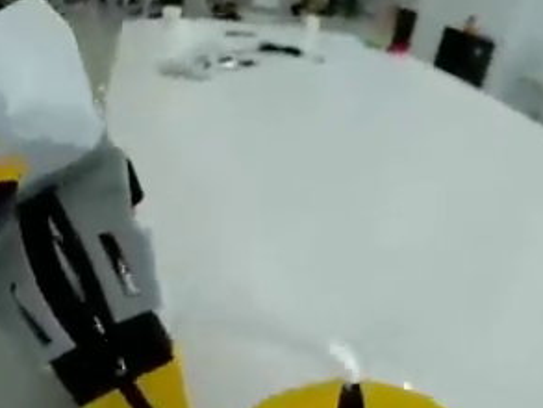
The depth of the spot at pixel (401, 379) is 27.3 cm.
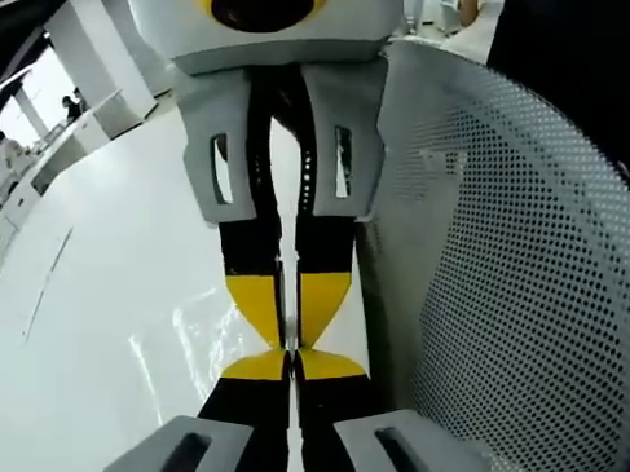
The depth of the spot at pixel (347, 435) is 5.4 cm.
